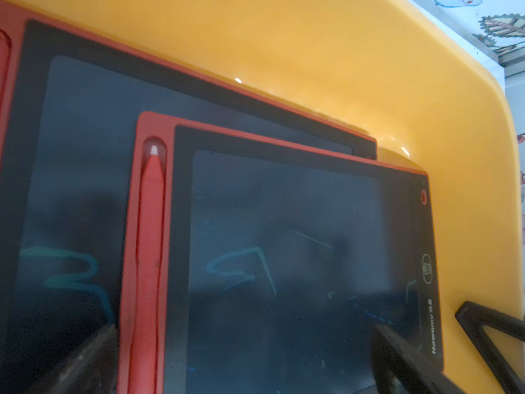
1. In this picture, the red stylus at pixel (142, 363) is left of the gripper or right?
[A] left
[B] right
[A] left
